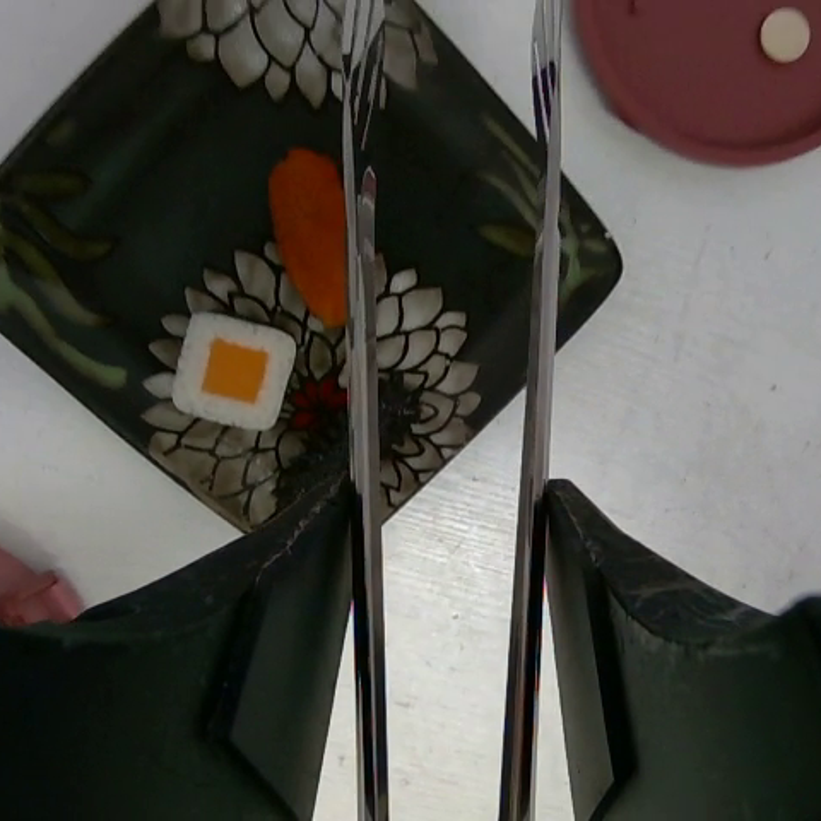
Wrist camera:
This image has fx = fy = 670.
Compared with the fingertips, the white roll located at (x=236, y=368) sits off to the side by 8.6cm left.
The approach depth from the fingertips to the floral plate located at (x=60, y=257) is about 12.3cm.
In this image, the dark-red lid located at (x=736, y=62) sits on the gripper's right.
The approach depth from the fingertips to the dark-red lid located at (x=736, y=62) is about 21.5cm.
